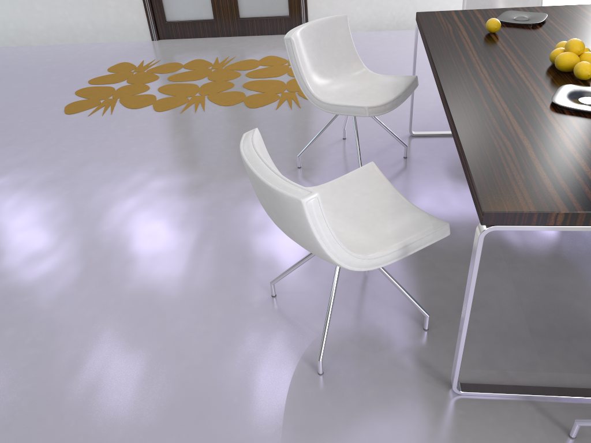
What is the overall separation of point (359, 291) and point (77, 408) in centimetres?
120

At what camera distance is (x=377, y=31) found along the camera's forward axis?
541 cm

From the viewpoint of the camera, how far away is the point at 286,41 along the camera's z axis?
273 cm

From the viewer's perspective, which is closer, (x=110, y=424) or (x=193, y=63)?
(x=110, y=424)

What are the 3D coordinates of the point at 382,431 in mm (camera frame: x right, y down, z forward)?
(289, 698, 1704)

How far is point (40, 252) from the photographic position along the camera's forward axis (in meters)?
2.65

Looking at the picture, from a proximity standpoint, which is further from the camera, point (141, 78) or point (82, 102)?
point (141, 78)

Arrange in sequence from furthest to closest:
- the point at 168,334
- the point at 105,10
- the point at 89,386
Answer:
1. the point at 105,10
2. the point at 168,334
3. the point at 89,386

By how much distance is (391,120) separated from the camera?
3.63 metres

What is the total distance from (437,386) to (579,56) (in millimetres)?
1454

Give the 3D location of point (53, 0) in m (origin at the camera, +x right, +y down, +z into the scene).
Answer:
(-2.63, -2.41, 5.57)

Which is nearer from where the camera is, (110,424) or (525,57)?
(110,424)

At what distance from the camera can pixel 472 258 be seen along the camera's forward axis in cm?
147

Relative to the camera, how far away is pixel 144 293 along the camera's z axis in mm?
2333

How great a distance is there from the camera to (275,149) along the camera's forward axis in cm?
339

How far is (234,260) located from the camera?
2485 millimetres

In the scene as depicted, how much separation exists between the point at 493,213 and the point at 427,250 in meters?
1.12

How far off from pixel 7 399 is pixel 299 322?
1.14 meters

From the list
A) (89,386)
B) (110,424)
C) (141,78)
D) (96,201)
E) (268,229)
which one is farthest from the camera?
(141,78)

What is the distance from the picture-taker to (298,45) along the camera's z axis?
9.08ft

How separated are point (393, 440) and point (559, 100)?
4.32ft

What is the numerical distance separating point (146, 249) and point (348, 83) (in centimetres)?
147

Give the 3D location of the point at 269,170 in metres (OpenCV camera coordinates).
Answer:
(-0.08, -0.16, 1.56)
